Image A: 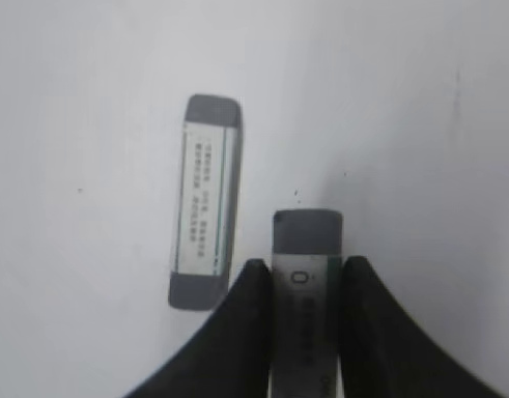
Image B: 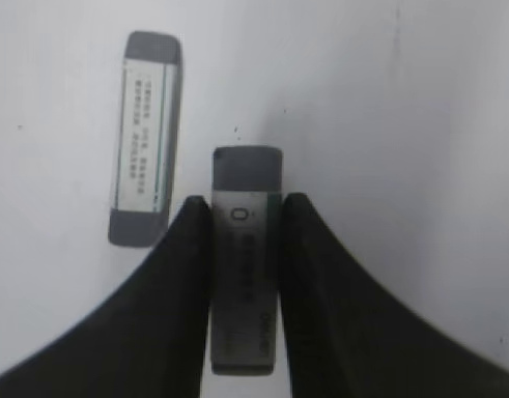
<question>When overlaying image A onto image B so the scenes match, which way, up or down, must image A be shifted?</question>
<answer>up</answer>
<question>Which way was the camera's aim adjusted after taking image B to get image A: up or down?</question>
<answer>up</answer>
